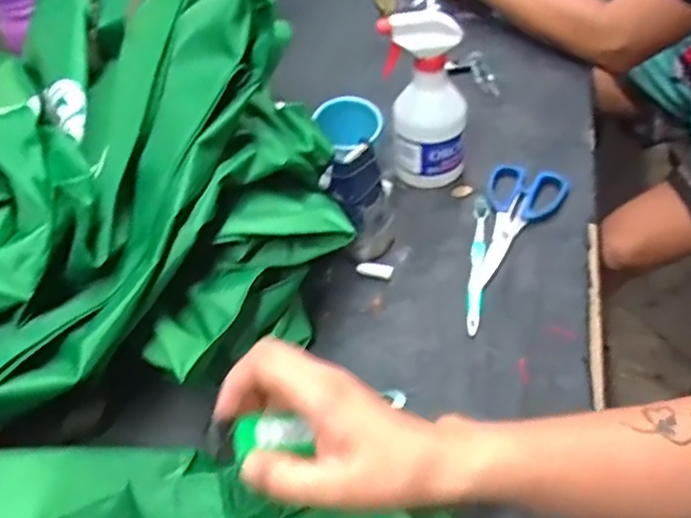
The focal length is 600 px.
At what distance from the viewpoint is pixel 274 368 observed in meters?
0.318

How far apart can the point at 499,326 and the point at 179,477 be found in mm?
308

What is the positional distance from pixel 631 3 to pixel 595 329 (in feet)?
1.738

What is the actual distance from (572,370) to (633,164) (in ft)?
2.675

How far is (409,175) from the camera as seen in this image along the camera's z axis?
685 mm

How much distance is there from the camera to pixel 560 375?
50.4 cm

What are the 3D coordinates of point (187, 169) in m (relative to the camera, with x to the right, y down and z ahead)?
(-0.111, -0.063, 0.422)

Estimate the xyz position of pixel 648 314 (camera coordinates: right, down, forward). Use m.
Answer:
(0.777, 0.142, 1.539)

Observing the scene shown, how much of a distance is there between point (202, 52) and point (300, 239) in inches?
6.19

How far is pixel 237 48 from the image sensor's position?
0.436 metres

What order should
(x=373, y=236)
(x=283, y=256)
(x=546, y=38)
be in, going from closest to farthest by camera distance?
(x=283, y=256)
(x=373, y=236)
(x=546, y=38)

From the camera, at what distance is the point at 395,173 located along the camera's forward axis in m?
0.696

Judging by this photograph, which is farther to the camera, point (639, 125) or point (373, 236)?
point (639, 125)

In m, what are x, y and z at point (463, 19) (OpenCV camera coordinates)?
(0.192, -0.391, 0.978)

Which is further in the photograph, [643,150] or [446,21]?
[643,150]

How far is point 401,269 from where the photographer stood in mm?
601

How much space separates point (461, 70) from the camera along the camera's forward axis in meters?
0.845

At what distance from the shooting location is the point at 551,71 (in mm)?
862

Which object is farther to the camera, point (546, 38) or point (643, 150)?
point (643, 150)

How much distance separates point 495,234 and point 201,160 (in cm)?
31.8

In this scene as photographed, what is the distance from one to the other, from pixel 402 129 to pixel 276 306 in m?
0.256

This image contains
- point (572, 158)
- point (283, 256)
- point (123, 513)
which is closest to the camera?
point (123, 513)

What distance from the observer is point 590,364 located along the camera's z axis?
510mm
